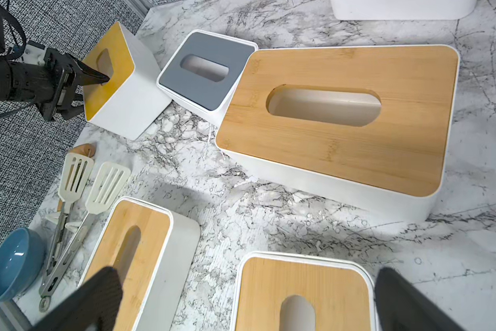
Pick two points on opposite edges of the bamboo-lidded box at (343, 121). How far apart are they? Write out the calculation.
Actual size ≈ 20.3 cm
Endpoints: (229, 105), (448, 137)
Size in pixels = sqrt((448 - 229)^2 + (137 - 105)^2) = 221 px
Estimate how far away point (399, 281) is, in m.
0.084
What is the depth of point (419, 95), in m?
0.219
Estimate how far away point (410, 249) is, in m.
0.259
